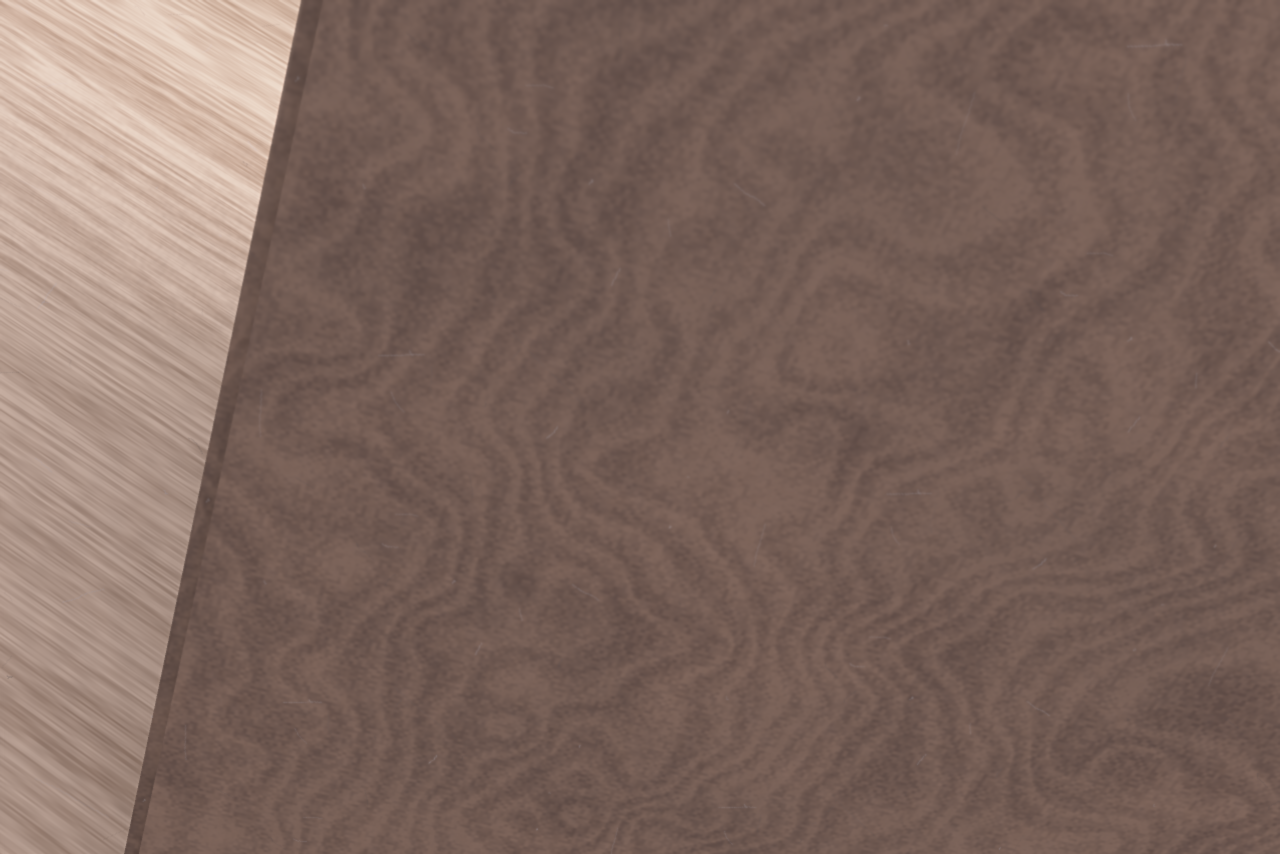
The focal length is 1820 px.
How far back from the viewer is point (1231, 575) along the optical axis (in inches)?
12.76

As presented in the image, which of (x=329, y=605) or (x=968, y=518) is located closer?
(x=968, y=518)

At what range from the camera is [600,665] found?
34.7 cm

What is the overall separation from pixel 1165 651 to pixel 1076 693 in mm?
19

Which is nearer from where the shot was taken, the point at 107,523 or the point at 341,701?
the point at 341,701

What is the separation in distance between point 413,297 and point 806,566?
8.8 cm

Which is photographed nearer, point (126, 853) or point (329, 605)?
point (329, 605)

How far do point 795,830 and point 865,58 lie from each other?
0.580ft

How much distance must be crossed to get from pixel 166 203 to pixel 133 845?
0.47m

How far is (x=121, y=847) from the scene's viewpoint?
0.57m

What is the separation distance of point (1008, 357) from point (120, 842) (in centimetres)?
37.9

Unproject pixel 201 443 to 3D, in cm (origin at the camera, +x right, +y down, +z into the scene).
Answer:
(-17.2, 0.6, 71.1)

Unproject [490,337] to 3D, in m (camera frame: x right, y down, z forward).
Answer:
(-0.025, -0.015, 0.299)

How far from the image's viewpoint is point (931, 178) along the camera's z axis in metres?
0.28

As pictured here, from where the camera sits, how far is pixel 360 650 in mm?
348

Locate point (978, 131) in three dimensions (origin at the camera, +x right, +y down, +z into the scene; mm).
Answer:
(50, -44, 270)

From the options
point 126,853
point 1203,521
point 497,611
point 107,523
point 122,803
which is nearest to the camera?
point 1203,521

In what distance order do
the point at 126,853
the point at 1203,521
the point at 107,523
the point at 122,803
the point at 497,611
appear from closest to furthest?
1. the point at 1203,521
2. the point at 497,611
3. the point at 126,853
4. the point at 122,803
5. the point at 107,523

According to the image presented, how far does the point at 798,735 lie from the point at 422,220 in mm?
134

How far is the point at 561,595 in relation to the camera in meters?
0.34

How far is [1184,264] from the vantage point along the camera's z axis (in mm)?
283

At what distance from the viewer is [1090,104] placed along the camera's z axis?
0.874 ft

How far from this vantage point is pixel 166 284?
30.55 inches
